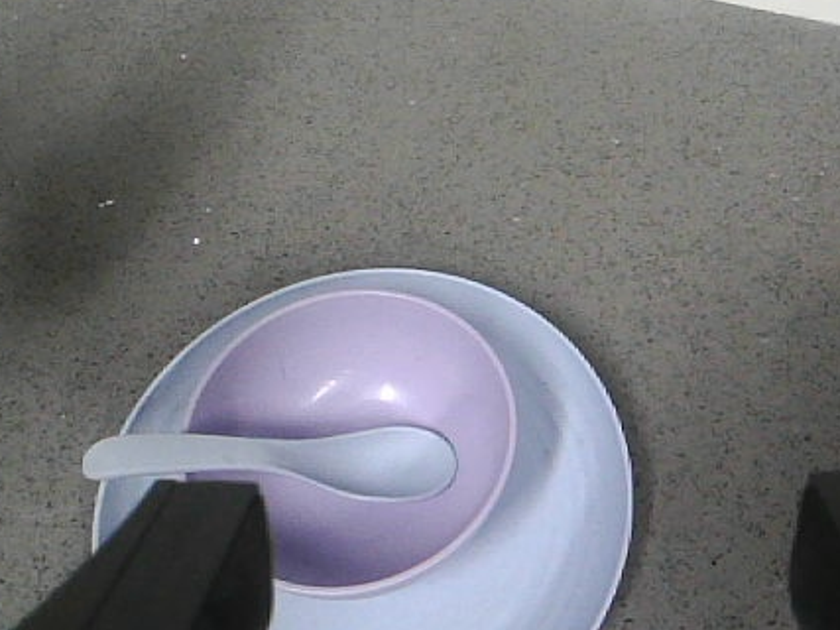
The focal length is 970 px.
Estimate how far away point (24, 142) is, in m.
0.55
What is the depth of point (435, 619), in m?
0.39
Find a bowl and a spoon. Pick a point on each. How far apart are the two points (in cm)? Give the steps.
Bowl: pixel (347, 361), depth ≈ 43.6 cm
Spoon: pixel (394, 463), depth ≈ 42.5 cm
Gap across the image ≈ 4.9 cm
Depth gap = 43.6 - 42.5 = 1.1 cm
Straight-line distance = √(gap across the image² + depth gap²) = √(4.9² + 1.1²) = 5.0 cm
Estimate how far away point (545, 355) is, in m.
0.45
